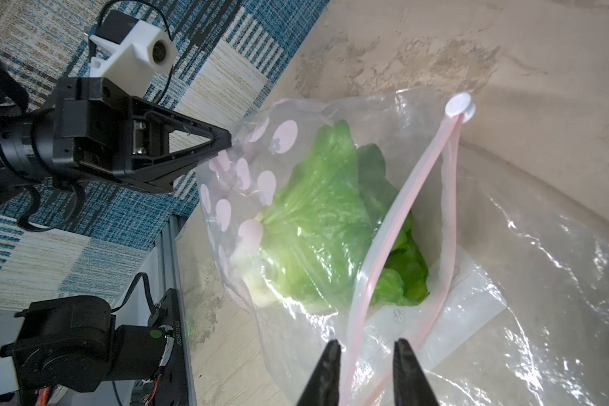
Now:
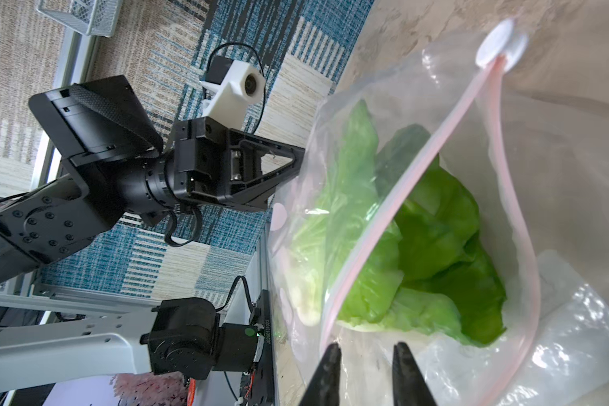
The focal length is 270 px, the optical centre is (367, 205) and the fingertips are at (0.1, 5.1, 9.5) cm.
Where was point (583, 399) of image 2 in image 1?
[474, 336]
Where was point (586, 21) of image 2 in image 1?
[486, 97]
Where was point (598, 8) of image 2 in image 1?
[494, 90]
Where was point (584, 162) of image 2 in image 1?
[482, 189]
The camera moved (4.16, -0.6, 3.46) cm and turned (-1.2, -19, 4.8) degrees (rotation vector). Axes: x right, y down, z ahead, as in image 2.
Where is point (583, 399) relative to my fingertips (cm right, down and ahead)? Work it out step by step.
Match in image 1: (474, 336)
Lens distortion: small
With the camera's turn undone = (474, 336) rotated by (1.2, 19, -4.8) degrees = (611, 343)
Shift in y = 343 - 399 = -56 px
Pixels from centre = 343 - 205 = 138 px
Depth = (focal length * move down - pixels from centre * move ahead) / shift = (270 * (-0.6) - 138 * 3.46) / (-56) = (-162 - 477.48) / (-56) = -639.48 / (-56) = 11.4 cm
Right of the camera ≈ 9.1 cm
Down from the camera ≈ 7.7 cm
Offset = (right, down, depth) - fingertips = (9.1, 7.7, 11.4) - (0.1, 5.1, 9.5) = (9.0, 2.6, 1.9) cm
Between the fingers? no
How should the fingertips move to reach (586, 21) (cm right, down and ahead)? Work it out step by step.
Match in image 1: (486, 97)
Lens distortion: small
With the camera's turn undone = (486, 97) rotated by (1.2, 19, -4.8) degrees = (605, 47)
Shift in y = 47 - 21 = 26 px
Pixels from centre = 47 - 205 = -158 px
Depth = (focal length * move down - pixels from centre * move ahead) / shift = (270 * (-0.6) - (-158) * 3.46) / 26 = (-162 - (-546.68)) / 26 = 384.68 / 26 = 14.8 cm
Right of the camera ≈ 12.1 cm
Down from the camera ≈ -9.4 cm
Offset = (right, down, depth) - fingertips = (12.1, -9.4, 14.8) - (0.1, 5.1, 9.5) = (12.0, -14.5, 5.3) cm
Between the fingers? no
